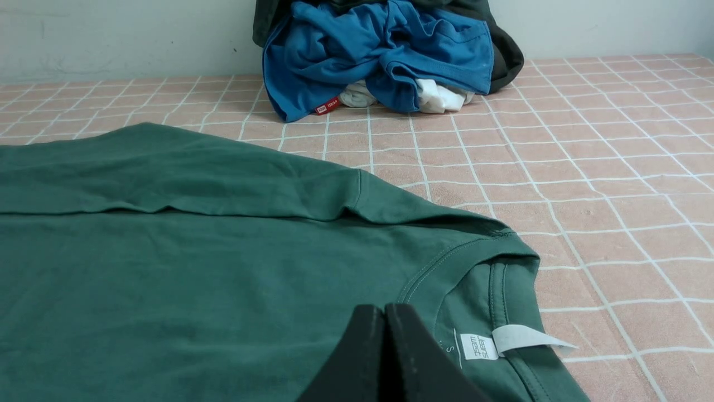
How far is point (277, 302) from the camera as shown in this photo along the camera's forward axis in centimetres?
34.3

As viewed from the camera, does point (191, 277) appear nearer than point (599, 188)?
Yes

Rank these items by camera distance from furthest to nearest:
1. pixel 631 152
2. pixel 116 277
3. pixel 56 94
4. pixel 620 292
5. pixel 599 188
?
pixel 56 94 > pixel 631 152 > pixel 599 188 > pixel 116 277 > pixel 620 292

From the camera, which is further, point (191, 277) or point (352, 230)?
point (352, 230)

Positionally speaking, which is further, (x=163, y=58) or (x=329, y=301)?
(x=163, y=58)

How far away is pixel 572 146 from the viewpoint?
0.509 m

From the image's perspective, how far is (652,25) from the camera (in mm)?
708

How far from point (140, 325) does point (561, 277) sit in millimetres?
284

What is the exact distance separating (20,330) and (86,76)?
541mm

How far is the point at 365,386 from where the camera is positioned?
0.263ft

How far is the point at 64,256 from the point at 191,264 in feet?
0.327

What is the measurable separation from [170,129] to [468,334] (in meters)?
0.394

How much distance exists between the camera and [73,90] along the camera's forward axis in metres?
0.712

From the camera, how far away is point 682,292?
333 millimetres

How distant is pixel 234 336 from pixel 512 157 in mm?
316

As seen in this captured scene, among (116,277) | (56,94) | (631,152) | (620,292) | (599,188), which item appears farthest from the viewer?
(56,94)

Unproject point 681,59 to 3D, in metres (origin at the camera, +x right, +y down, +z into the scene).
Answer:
(0.433, -0.208, 0.700)

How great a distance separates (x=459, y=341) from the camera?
0.303 meters

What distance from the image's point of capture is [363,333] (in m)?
0.099

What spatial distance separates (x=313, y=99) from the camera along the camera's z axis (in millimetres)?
593

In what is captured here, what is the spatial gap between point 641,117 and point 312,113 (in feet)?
1.210

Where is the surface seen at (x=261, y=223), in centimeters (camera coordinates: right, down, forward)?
(-8.7, 1.1, 41.8)

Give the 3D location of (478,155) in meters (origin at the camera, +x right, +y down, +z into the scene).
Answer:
(0.110, -0.054, 0.502)
